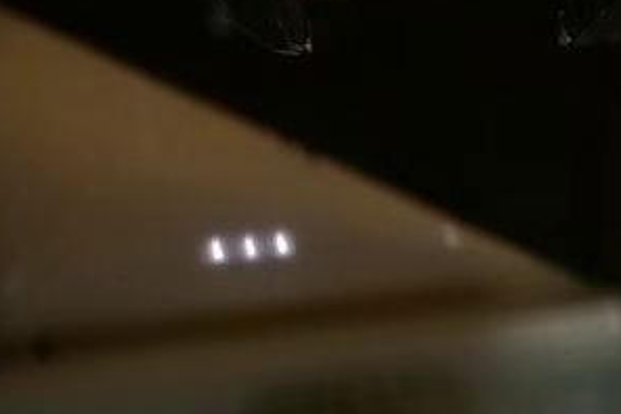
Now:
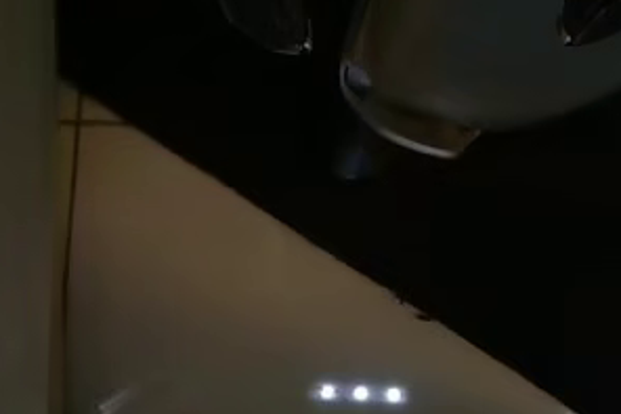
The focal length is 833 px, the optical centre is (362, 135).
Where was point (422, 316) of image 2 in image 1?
[310, 156]
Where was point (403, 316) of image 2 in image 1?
[292, 159]
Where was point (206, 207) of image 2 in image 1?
[80, 74]
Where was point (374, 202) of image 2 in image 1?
[251, 52]
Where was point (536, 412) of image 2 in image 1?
[424, 231]
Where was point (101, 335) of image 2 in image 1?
out of view
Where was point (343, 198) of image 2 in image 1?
[219, 51]
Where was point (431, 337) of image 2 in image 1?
[320, 175]
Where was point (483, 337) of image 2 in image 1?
[370, 169]
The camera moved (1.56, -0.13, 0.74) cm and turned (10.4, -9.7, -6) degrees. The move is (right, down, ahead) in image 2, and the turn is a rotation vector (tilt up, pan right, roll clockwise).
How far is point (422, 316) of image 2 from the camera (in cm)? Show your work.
Match in image 1: (310, 156)
Lens distortion: small
With the camera's turn undone = (310, 156) rotated by (-10.4, 9.7, 6) degrees = (442, 312)
Shift in x = 442 - 422 = 20 px
Pixels from centre = 442 - 362 = 80 px
Depth = (focal length * move right - pixels from centre * move ahead) / shift = (833 * 1.56 - 80 * 0.74) / 20 = (1299.48 - 59.2) / 20 = 1240.28 / 20 = 62.0 cm
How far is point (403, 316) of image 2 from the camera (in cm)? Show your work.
Match in image 1: (292, 159)
Lens distortion: small
With the camera's turn undone = (292, 159) rotated by (-10.4, 9.7, 6) degrees = (423, 313)
Shift in x = 423 - 403 = 20 px
Pixels from centre = 423 - 362 = 61 px
Depth = (focal length * move right - pixels from centre * move ahead) / shift = (833 * 1.56 - 61 * 0.74) / 20 = (1299.48 - 45.14) / 20 = 1254.34 / 20 = 62.7 cm
